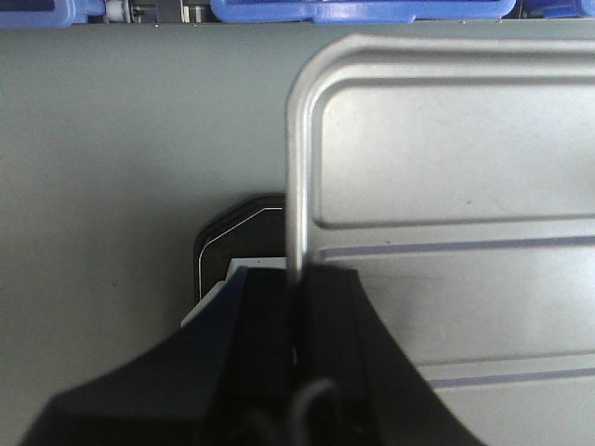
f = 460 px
Depth reading at point (460,345)? Report lengths in centimetres. Just the number.
Answer:
13.3
What distance is point (235,227) from the camera at? Report lengths in centimetres. Just the number.
Answer:
91.2
dist point (506,226) to point (306,229)? Report lengths in centimetres. Just the number.
Answer:
5.5
How far does the camera sit from point (318,175)? Report lengths in centimetres. Just the number.
Answer:
11.6
depth from camera for point (306,229)
Report lengths in centimetres. Just the number.
Answer:
11.7
Point (402,272) is less than 6cm from camera, true? True or false?
Answer:
False
Give me the depth of point (521,302). Report lengths in centimetres. Just the number.
Answer:
13.2
What's the distance to point (506,226) from the camera position? Report lengths in centimetres. Just the number.
Answer:
12.5
